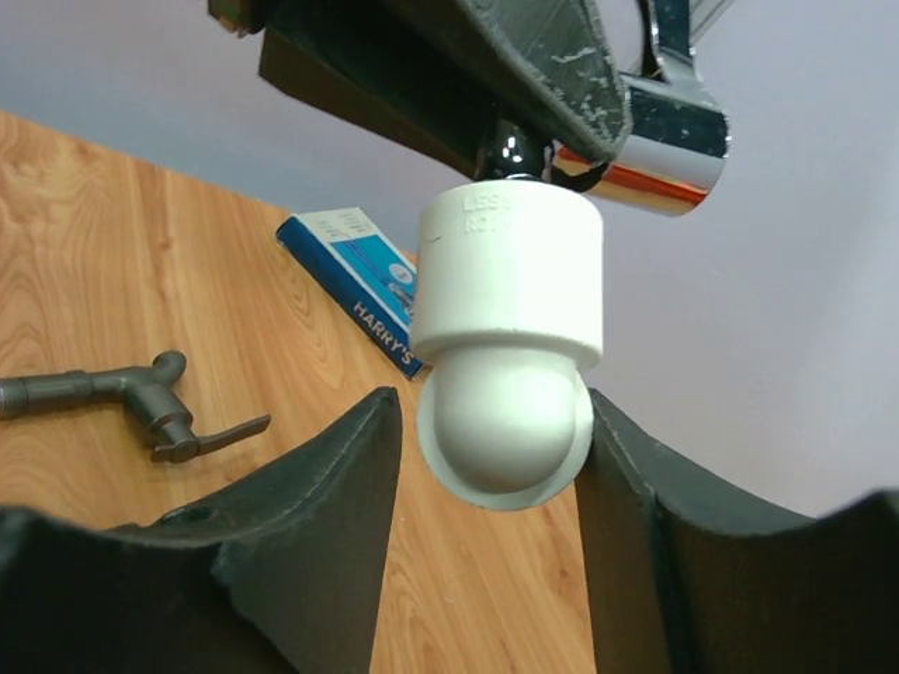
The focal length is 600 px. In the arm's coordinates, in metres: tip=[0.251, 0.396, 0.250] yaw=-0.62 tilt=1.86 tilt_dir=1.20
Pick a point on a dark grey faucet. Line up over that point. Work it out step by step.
Dark grey faucet: at (37, 393)
Where the gripper would land: below the image
Error right in the image ≈ -0.125 m
Error up in the image ≈ 0.130 m
Image right, in the arm's axes = (cos(yaw), sin(yaw)) = (cos(-0.62), sin(-0.62)) = (0.814, -0.581)
Image up, in the arm's axes = (-sin(yaw), cos(yaw)) = (0.581, 0.814)
Move = error right × image right + error up × image up = -0.125 × (0.814, -0.581) + 0.130 × (0.581, 0.814) = (-0.026, 0.178) m
Target = tip + move = (0.251, 0.396) + (-0.026, 0.178) = (0.225, 0.574) m
Distance to move = √((-0.026)² + 0.178²) = 0.180 m
Lined up before the move (within 0.02 m)? 0.180 ≥ 0.02, so no
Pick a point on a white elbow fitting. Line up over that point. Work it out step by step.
White elbow fitting: at (509, 280)
Where the gripper would land: below the image
Error right in the image ≈ -0.020 m
Error up in the image ≈ -0.025 m, after correcting for the viewing angle (in raw pixels, the point is above the landing spot)
Image right, in the arm's axes = (cos(yaw), sin(yaw)) = (cos(-0.62), sin(-0.62)) = (0.814, -0.581)
Image up, in the arm's axes = (-sin(yaw), cos(yaw)) = (0.581, 0.814)
Move = error right × image right + error up × image up = -0.020 × (0.814, -0.581) + (-0.025) × (0.581, 0.814) = (-0.031, -0.009) m
Target = tip + move = (0.251, 0.396) + (-0.031, -0.009) = (0.220, 0.387) m
Distance to move = √((-0.031)² + (-0.009)²) = 0.032 m
Lined up before the move (within 0.02 m)? 0.032 ≥ 0.02, so no
